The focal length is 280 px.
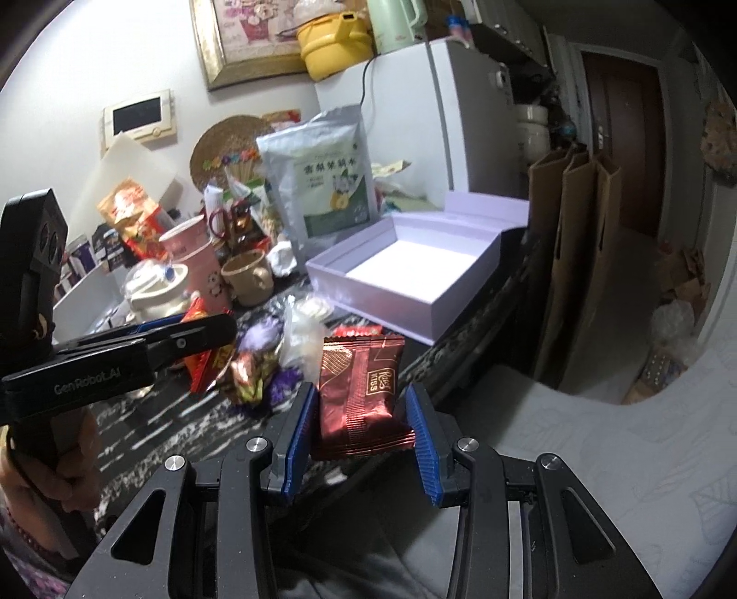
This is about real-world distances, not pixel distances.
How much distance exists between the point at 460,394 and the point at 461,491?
0.542m

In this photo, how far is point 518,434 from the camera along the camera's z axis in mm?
446

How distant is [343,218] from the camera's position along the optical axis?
1.620 feet

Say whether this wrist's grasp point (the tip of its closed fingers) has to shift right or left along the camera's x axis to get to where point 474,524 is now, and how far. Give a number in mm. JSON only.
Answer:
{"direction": "right", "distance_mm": 24}

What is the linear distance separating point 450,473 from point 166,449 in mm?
338

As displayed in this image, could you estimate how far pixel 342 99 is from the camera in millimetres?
682

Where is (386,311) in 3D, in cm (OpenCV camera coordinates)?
(2.9, -0.4, 34.7)

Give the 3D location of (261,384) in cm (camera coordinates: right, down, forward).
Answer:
(-10.7, 7.3, 28.1)

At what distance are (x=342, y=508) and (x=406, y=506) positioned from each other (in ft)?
0.355

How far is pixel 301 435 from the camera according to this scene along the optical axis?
0.289 feet

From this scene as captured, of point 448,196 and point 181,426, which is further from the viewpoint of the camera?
point 448,196

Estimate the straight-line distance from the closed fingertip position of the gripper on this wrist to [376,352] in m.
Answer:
0.020

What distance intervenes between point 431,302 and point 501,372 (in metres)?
0.404

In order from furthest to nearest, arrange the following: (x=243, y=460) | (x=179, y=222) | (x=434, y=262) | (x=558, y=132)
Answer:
(x=558, y=132) > (x=179, y=222) > (x=434, y=262) > (x=243, y=460)

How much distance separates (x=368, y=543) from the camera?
31.1 cm

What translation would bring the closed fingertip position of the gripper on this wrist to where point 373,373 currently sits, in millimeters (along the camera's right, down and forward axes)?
(4, -11, -8)

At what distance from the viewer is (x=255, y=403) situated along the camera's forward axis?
256 millimetres

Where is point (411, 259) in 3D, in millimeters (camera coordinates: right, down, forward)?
(84, -96, 485)

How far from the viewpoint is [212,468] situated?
0.069m

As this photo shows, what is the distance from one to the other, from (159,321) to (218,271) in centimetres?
31.2

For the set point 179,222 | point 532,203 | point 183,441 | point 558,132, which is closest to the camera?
point 183,441

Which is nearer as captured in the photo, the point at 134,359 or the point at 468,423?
the point at 134,359

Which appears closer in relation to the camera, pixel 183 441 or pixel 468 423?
pixel 183 441

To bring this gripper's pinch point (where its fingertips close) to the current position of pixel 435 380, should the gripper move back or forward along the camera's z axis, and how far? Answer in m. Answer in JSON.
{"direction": "forward", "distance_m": 0.189}

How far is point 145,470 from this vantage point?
22.5 cm

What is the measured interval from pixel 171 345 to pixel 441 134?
694mm

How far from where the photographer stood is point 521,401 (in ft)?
1.645
